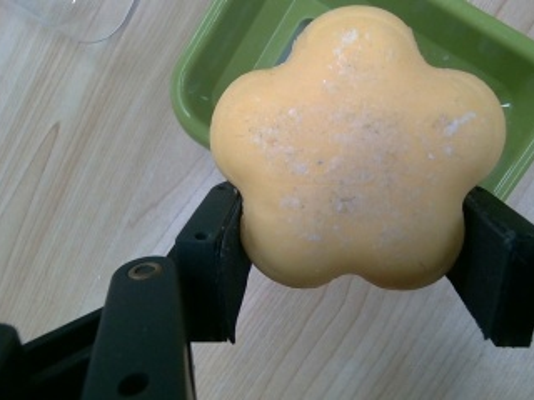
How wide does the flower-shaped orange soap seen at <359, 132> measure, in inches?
2.1 inches
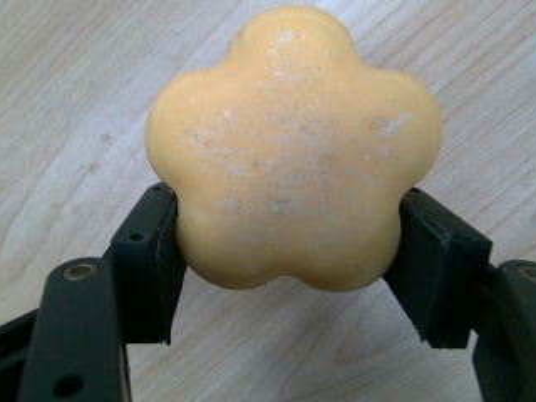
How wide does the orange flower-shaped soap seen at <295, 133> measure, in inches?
2.1 inches
